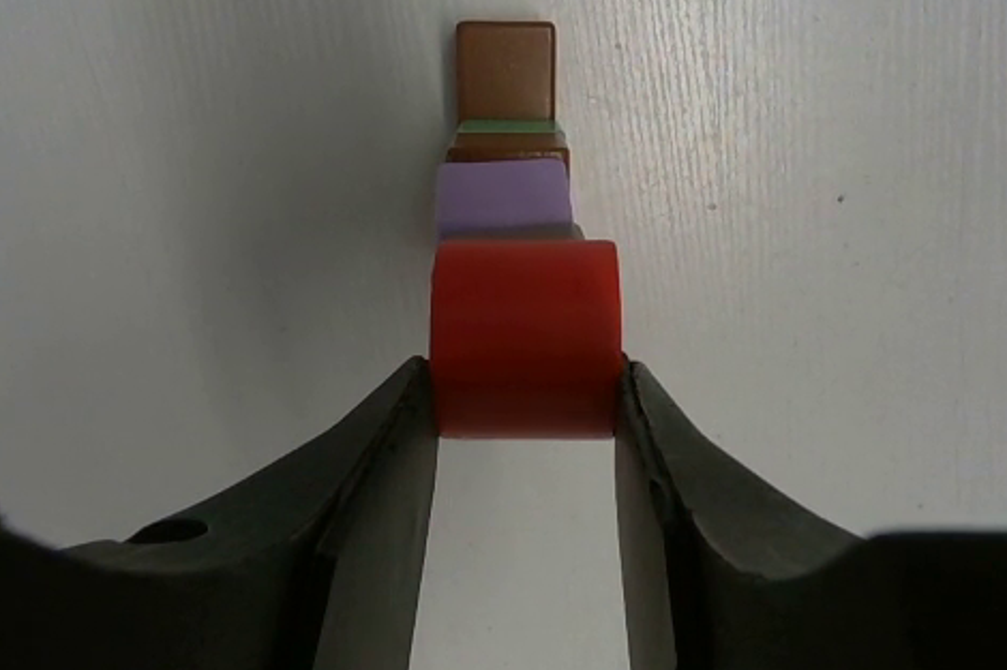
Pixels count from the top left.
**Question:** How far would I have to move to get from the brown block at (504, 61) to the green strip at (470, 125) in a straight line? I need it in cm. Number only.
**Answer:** 2.3

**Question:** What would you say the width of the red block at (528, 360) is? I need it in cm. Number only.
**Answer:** 3.1

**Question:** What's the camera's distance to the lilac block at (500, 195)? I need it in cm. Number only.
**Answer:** 18.9

